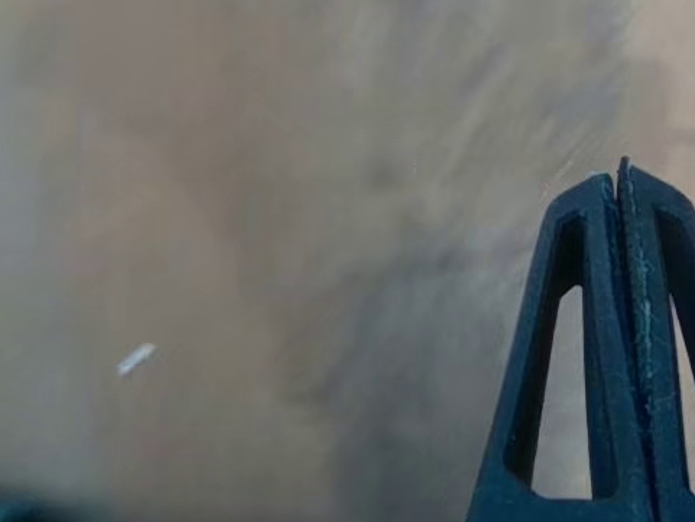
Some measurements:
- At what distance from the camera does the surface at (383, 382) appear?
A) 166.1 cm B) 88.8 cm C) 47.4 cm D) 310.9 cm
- C
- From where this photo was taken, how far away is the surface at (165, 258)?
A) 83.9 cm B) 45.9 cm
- B
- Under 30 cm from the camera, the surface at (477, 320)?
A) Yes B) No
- B
